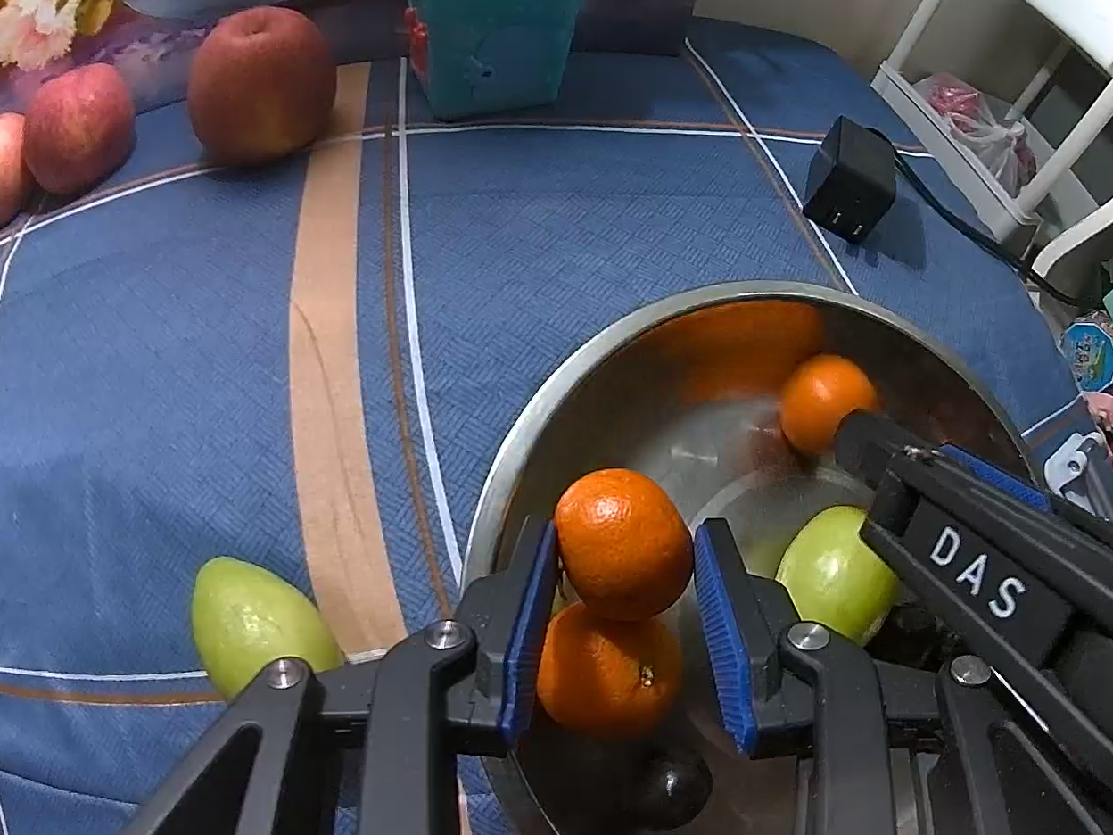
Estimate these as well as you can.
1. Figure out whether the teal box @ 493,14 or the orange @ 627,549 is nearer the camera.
Should be the orange.
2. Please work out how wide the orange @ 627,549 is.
About 0.027 m.
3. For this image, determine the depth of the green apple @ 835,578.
Estimated at 0.142 m.
